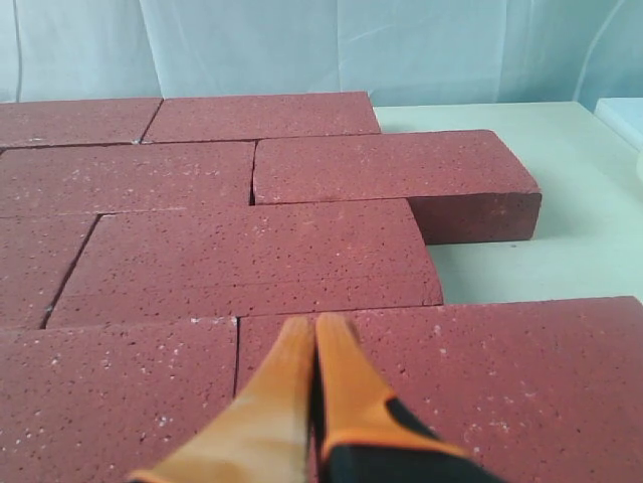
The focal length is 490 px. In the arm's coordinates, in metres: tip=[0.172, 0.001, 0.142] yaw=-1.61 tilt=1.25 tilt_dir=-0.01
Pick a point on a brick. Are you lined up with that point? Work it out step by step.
Brick: at (483, 371)
Going straight down, the gripper lands: below the picture
Error right in the picture: about 0.081 m
Error up in the picture: about 0.077 m
Picture right, in the arm's axes = (cos(yaw), sin(yaw)) = (cos(-1.61), sin(-1.61)) = (-0.039, -0.999)
Picture up, in the arm's axes = (-sin(yaw), cos(yaw)) = (0.999, -0.039)
Move = error right * picture right + error up * picture up = 0.081 * (-0.039, -0.999) + 0.077 * (0.999, -0.039) = (0.074, -0.084) m
New position = tip + move = (0.172, 0.001) + (0.074, -0.084) = (0.246, -0.083) m
Distance to move = sqrt(0.074^2 + (-0.084)^2) = 0.112 m
Lined up (within 0.02 m)? 0.112 >= 0.02, so no
